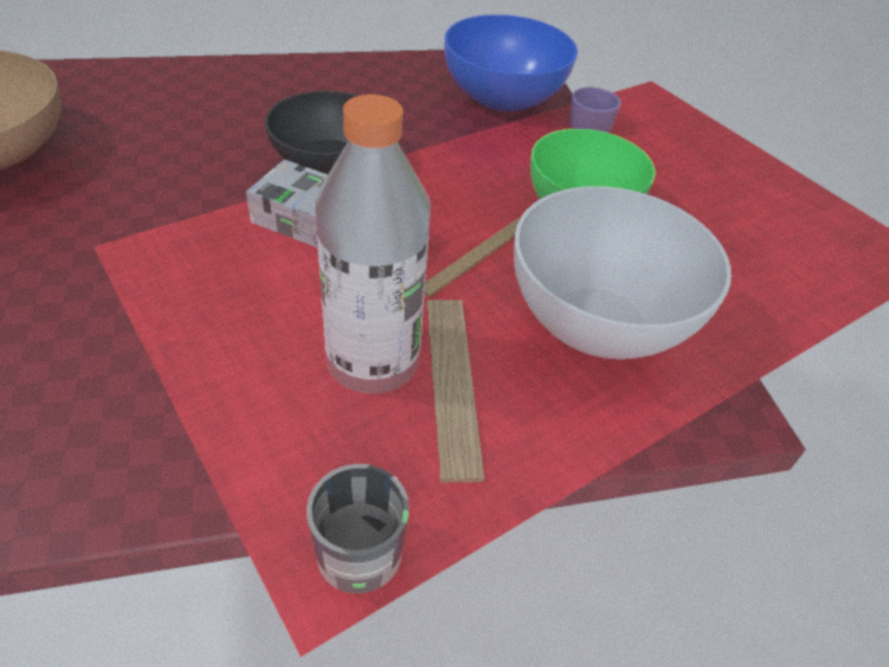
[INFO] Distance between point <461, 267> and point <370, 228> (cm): 19.5 cm
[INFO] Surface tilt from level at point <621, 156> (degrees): 78°
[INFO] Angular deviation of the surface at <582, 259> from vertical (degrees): 41°
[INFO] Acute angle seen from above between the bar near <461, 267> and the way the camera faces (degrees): 37°
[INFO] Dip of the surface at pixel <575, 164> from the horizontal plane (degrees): 58°
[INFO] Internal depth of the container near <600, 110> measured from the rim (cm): 2.5 cm
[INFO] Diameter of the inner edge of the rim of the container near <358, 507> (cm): 4.7 cm
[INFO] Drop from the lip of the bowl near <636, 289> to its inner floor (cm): 6.8 cm
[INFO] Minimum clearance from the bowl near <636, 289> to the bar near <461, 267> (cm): 5.5 cm
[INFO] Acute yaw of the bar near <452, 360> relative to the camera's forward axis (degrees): 9°
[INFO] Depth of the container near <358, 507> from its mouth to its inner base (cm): 4.7 cm
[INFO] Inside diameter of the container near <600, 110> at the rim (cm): 4.4 cm
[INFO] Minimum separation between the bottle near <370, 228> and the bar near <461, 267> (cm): 4.1 cm
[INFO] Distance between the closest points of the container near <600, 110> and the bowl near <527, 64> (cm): 1.3 cm
